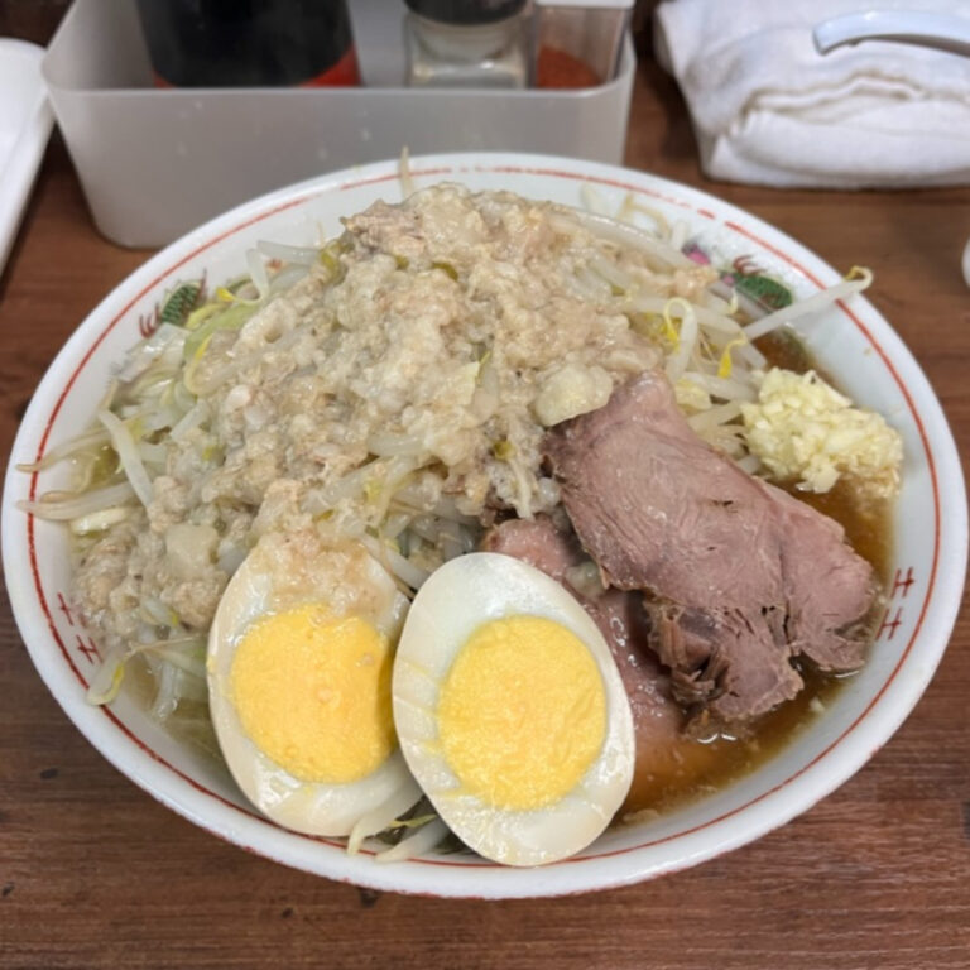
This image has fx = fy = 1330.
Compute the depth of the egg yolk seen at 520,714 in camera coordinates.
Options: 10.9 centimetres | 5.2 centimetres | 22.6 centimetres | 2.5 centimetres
22.6 centimetres
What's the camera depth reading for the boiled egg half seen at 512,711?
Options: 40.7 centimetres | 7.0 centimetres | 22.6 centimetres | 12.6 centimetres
22.6 centimetres
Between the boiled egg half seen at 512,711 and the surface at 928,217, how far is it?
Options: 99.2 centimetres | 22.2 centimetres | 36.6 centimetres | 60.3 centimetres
22.2 centimetres
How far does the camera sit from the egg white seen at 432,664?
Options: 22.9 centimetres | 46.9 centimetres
22.9 centimetres
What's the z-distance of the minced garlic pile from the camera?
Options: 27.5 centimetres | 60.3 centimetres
27.5 centimetres
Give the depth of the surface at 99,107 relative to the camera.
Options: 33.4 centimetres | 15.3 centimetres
33.4 centimetres
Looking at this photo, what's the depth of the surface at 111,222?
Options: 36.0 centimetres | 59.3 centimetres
36.0 centimetres
